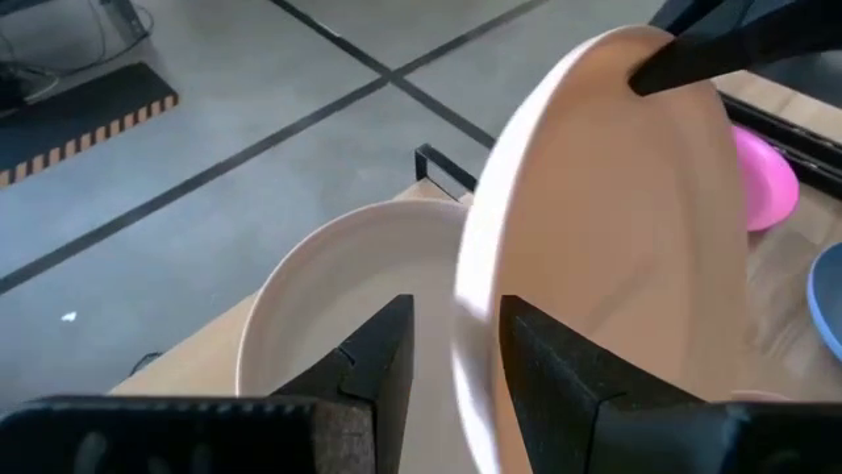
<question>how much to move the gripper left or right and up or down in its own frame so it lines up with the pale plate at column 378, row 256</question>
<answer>The in-plane displacement from the gripper axis to the pale plate at column 378, row 256 amounts to 38 millimetres to the left and 40 millimetres down.</answer>
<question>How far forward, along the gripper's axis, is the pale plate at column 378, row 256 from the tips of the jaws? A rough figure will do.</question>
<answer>The gripper's remaining advance to be level with the pale plate at column 378, row 256 is 139 millimetres.</answer>
